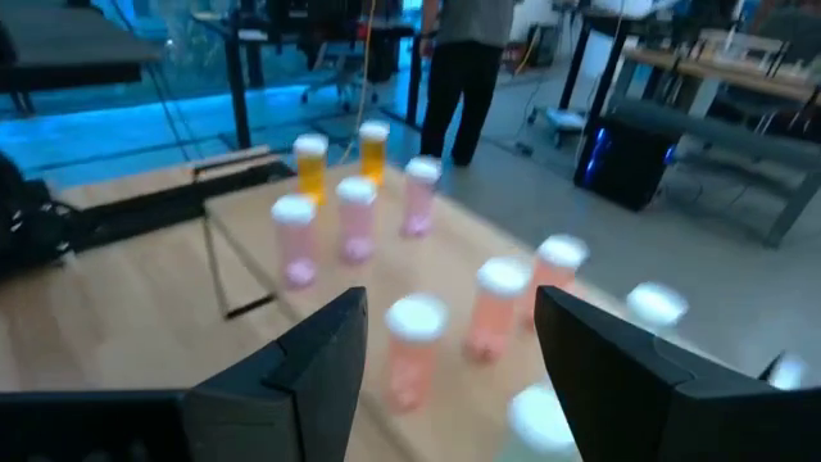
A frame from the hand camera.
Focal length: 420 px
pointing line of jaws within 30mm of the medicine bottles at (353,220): no
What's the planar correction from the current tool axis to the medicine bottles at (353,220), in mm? left by 59mm, down by 45mm
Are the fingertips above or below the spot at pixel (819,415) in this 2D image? above
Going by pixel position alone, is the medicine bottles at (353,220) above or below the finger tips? above
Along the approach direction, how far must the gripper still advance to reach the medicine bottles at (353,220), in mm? 193mm
